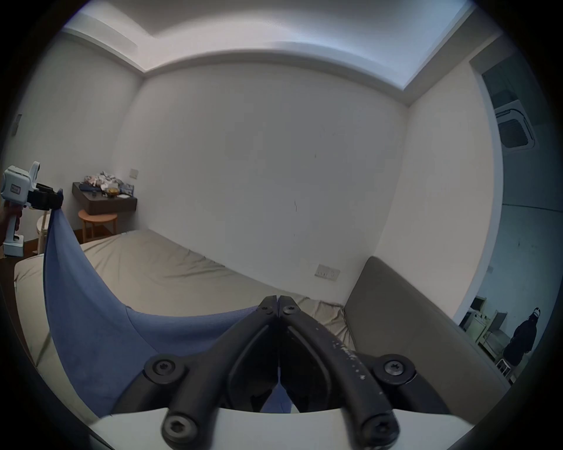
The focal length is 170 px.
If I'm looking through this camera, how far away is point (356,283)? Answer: 46 in.
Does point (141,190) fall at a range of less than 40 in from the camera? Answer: No.
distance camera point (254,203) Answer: 47 in.
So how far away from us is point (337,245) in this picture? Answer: 46 in.
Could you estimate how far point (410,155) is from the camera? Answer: 36 in.
